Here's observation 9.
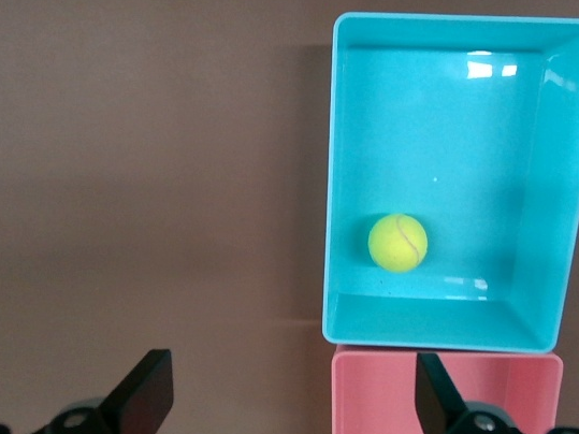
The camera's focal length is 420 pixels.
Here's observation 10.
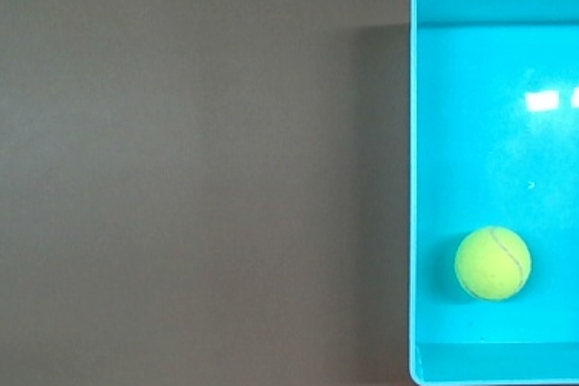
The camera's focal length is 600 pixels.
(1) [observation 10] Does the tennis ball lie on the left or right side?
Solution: Right.
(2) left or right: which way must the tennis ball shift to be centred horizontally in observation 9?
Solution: Left.
